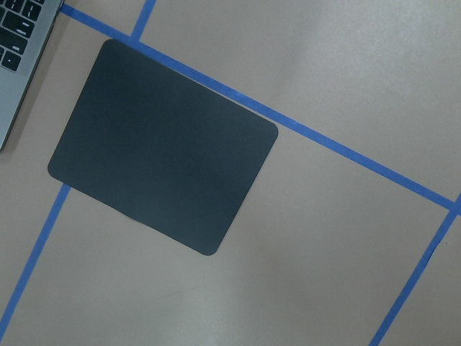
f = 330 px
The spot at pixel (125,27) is 0.0 centimeters above the table.
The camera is 36.3 centimeters above the table.
